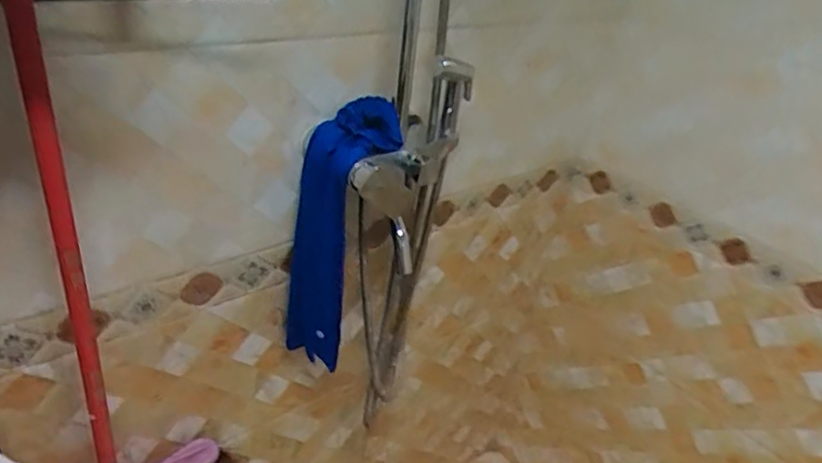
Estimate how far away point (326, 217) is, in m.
0.836
